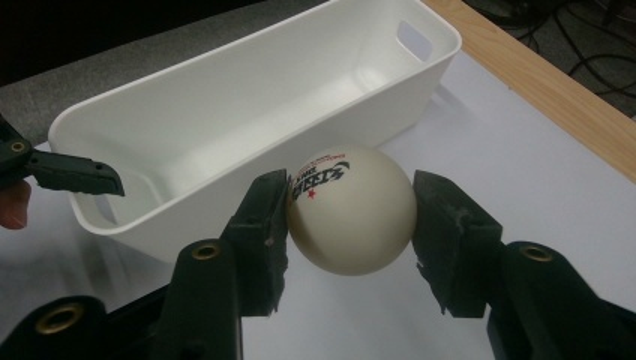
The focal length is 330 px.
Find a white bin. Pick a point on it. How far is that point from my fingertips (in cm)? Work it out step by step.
Where the fingertips would meet: pixel (343, 198), depth ≈ 11.2 cm
White bin: pixel (225, 96), depth ≈ 26.8 cm
Forward = object depth − fingertip depth = 26.8 − 11.2 = 15.6 cm
Right of the fingertips ≈ -8.4 cm
Down from the fingertips ≈ -7.5 cm
Straight-line distance = √(forward² + right² + down²) = √(15.6² + (-8.4)² + (-7.5)²) = 19.2 cm
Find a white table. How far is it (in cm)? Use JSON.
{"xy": [525, 150], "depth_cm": 31.1}
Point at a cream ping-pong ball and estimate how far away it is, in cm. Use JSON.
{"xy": [350, 207], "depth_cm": 7.6}
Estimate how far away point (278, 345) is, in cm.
22.9
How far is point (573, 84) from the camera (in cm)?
38.2
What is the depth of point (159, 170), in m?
0.281
